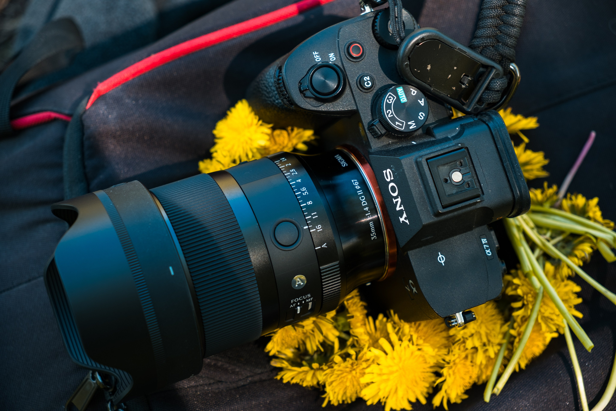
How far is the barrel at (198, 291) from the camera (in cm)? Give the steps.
Endpoints: (53, 309), (382, 195)
Actual size: about 14.6 cm
Size in pixels = sqrt((382 - 53)^2 + (309 - 195)^2) = 348 px
Focal length: about 1280 px
Distance = focal length * actual size / size in pixels = 1280 * 14.6 / 348 = 53.7 cm
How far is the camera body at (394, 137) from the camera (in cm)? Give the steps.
Endpoints: (327, 27), (498, 295)
Actual size: about 13.8 cm
Size in pixels = sqrt((498 - 327)^2 + (295 - 27)^2) = 318 px
Distance = focal length * actual size / size in pixels = 1280 * 13.8 / 318 = 55.5 cm
